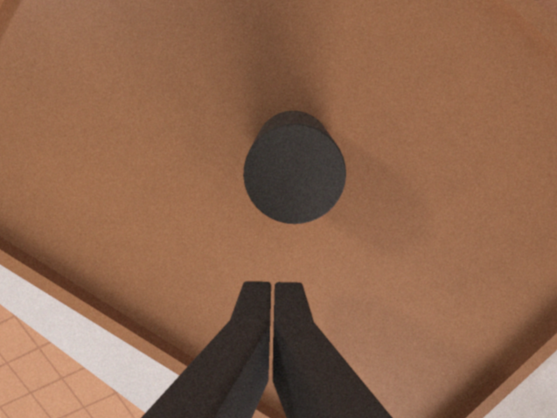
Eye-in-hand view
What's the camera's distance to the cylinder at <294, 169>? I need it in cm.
Estimated at 12.5 cm.
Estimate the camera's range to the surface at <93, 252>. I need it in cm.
It's about 18.7 cm away.
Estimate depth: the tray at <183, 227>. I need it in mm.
About 183 mm from the camera.
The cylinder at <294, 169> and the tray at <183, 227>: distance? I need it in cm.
Around 7.5 cm, point to point.
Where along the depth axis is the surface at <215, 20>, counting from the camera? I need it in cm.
Maybe 16.0 cm.
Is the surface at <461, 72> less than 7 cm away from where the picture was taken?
No
